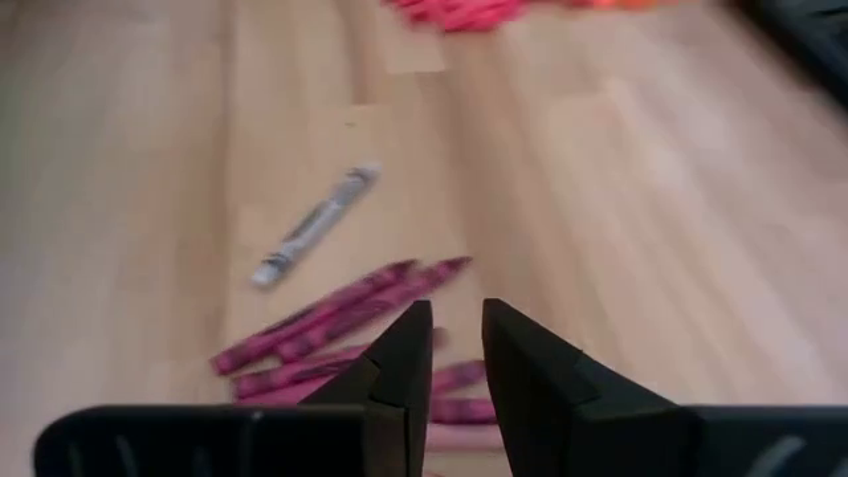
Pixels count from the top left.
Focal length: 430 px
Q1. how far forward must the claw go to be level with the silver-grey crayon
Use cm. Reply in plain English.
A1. 9.8 centimeters forward.

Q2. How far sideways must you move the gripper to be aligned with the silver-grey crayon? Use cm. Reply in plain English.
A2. Roughly 6.3 centimeters to the left.

